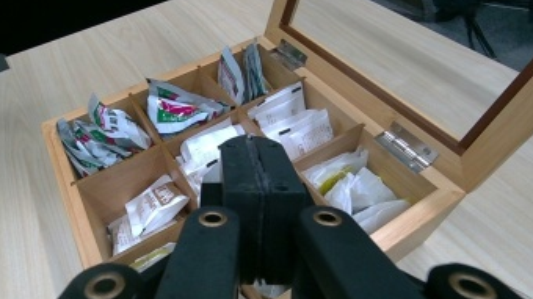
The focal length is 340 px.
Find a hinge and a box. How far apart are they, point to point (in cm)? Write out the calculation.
Hinge: at (400, 143), depth: about 24.7 cm
Box: at (435, 155), depth: about 23.0 cm
Difference in the image plane: about 1.7 cm
Depth difference = 24.7 - 23.0 = 1.7 cm
Distance = sqrt(difference in the image plane^2 + depth difference^2) = sqrt(1.7^2 + 1.7^2) = 2.4 cm
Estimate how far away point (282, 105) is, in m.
0.29
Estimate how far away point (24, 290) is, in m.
0.27
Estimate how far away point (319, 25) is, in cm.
30.0
